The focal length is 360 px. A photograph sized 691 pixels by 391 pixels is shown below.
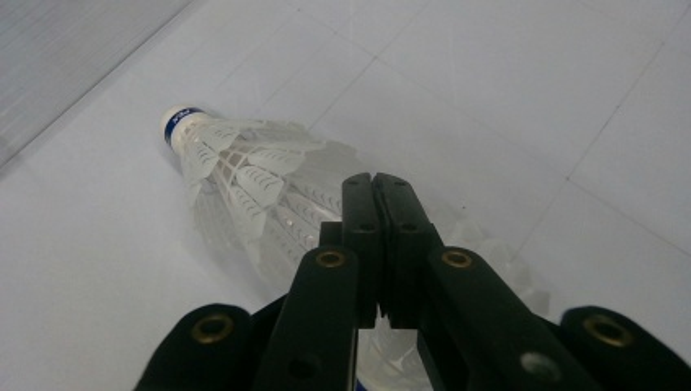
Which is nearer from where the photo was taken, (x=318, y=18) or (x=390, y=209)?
(x=390, y=209)

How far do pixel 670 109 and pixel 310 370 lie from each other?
8.98 inches

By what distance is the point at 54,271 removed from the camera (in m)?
0.178

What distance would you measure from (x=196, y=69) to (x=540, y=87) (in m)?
0.195

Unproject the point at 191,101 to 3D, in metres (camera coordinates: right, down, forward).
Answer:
(-0.088, -0.054, 0.202)

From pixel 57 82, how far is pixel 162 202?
10.9cm

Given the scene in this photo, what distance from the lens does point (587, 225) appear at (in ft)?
0.544

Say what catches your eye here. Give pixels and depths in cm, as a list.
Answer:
- shuttlecock (245, 184): 12.4 cm

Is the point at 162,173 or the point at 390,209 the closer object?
the point at 390,209

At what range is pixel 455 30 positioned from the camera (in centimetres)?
20.6

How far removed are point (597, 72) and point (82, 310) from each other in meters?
0.292

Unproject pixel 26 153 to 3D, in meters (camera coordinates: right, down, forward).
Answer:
(-0.180, -0.023, 0.199)

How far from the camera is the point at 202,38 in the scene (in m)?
0.216

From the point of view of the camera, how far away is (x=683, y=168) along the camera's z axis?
0.171 metres

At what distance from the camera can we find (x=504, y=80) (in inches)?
7.60

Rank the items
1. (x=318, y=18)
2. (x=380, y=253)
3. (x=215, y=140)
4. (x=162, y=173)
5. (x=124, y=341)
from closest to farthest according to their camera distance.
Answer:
(x=380, y=253)
(x=215, y=140)
(x=124, y=341)
(x=162, y=173)
(x=318, y=18)

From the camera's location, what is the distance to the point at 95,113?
0.204 meters

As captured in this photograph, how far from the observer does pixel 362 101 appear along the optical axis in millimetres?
195
